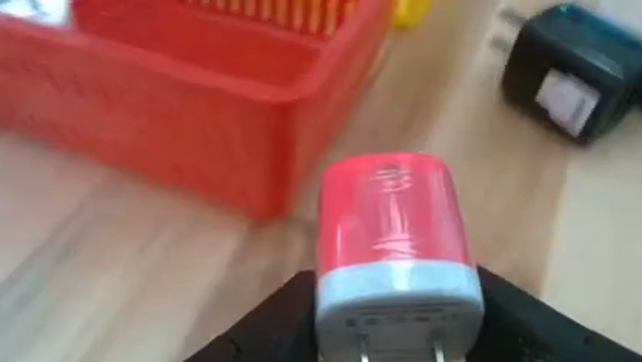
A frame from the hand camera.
Tell me how far into the scene the spot at pixel column 393, row 233 sits, measured from the camera. A rough figure will do. Say it as you would aloud. Answer: Nine centimetres.
Looking at this photo, what's the depth of the spot at pixel column 133, row 267? A rough figure will do. Say it as you would aloud. Answer: Fourteen centimetres.
The spot at pixel column 590, row 82 vs the spot at pixel column 339, row 270: is the first one nearer the camera? Answer: No.
Tell me how far it is between the spot at pixel column 590, row 82 and the spot at pixel column 393, row 233. A rough figure will do. Say it as you would aloud. Answer: Eleven centimetres.
I'd like the distance from the camera to the spot at pixel column 541, row 30. A rough figure will do. Say it as you would aloud. Answer: Seventeen centimetres.
What depth does the camera see the spot at pixel column 0, row 259 at? A rough figure will do. Say it as you would aloud. Answer: Fourteen centimetres.
